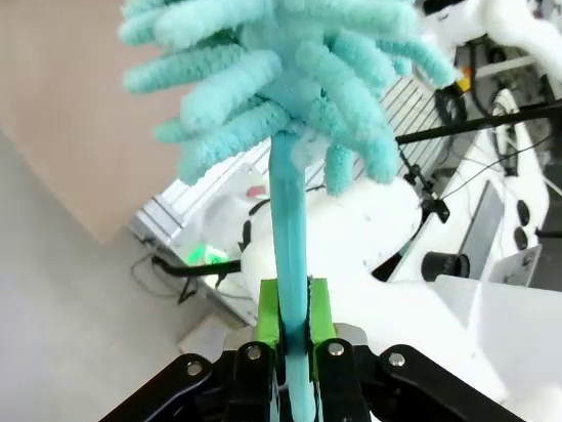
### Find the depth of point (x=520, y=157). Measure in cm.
117.6 centimeters

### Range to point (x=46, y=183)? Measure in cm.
45.9 centimeters

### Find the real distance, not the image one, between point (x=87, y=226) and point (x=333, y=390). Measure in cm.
49.6 centimeters

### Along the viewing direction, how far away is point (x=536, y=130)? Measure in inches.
114.7 inches

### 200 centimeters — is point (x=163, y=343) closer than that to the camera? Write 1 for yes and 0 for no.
1

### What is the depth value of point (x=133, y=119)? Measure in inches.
20.5 inches

